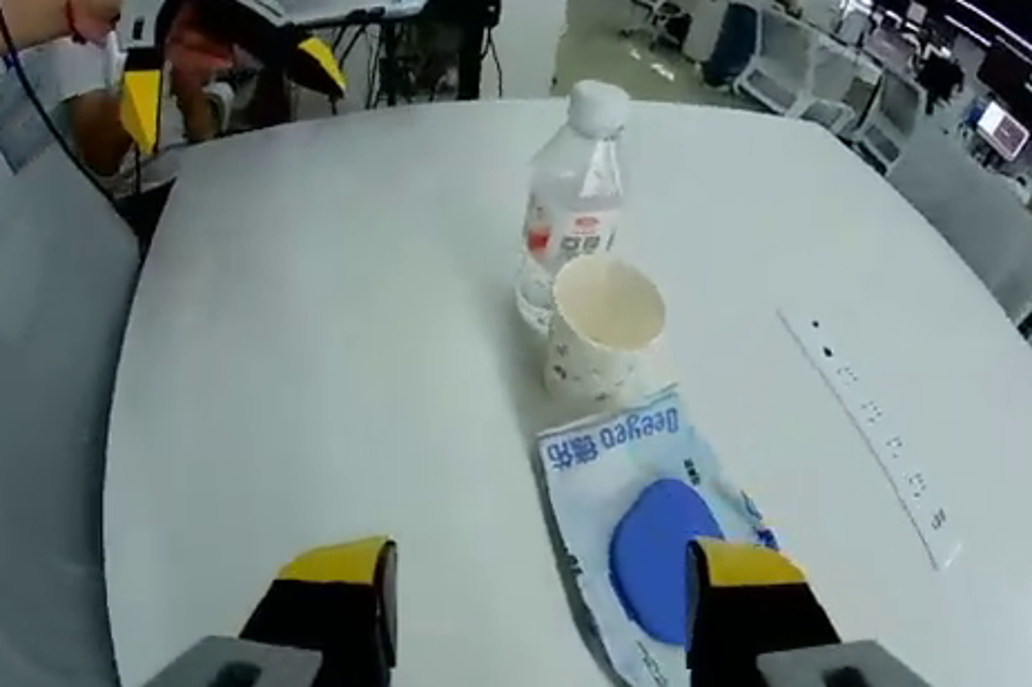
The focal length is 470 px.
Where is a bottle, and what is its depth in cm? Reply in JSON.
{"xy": [578, 186], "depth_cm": 25.4}
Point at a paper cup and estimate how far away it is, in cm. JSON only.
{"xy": [607, 324], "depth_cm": 27.7}
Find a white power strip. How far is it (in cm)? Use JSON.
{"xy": [899, 460], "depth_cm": 30.5}
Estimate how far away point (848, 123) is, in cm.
193.4
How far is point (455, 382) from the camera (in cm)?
30.9
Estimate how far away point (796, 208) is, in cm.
54.4
